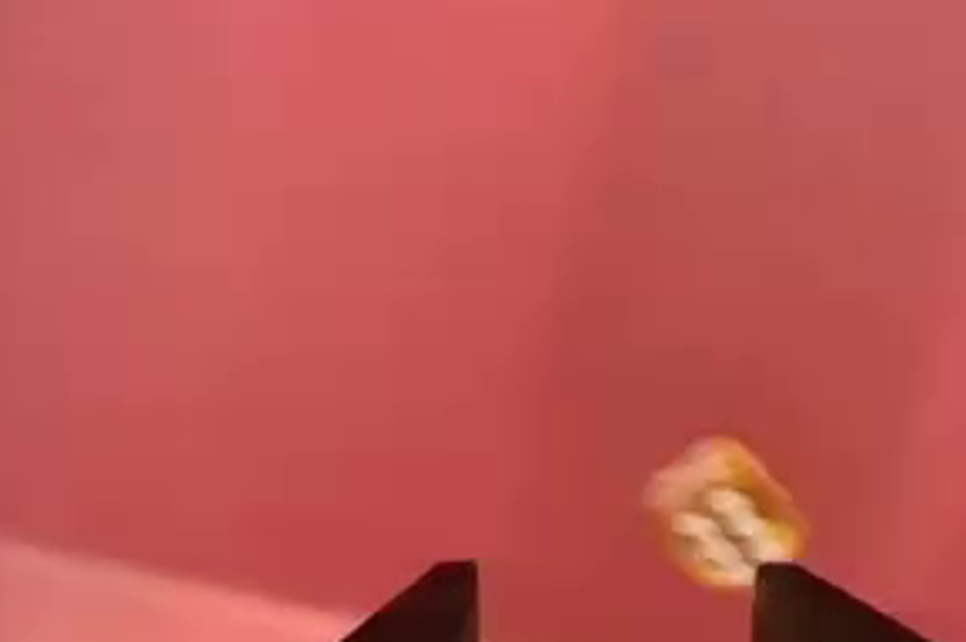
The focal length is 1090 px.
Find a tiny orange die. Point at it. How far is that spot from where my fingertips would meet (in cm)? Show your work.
Where the fingertips would meet: at (608, 612), depth ≈ 11.0 cm
Tiny orange die: at (723, 519), depth ≈ 15.9 cm
Ahead = object depth − fingertip depth = 15.9 − 11.0 = 4.9 cm
Right of the fingertips ≈ 2.1 cm
Down from the fingertips ≈ -0.5 cm
Total distance = √(ahead² + right² + down²) = √(4.9² + 2.1² + (-0.5)²) = 5.4 cm
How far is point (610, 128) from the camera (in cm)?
14.7
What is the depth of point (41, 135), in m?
0.154
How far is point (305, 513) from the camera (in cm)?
16.3
